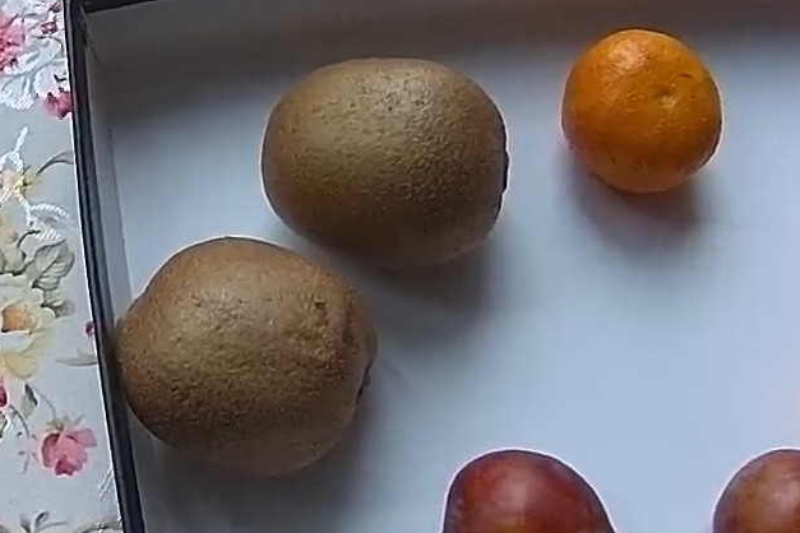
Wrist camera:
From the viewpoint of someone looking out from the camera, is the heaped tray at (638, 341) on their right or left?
right
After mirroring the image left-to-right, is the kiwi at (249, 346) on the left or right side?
right
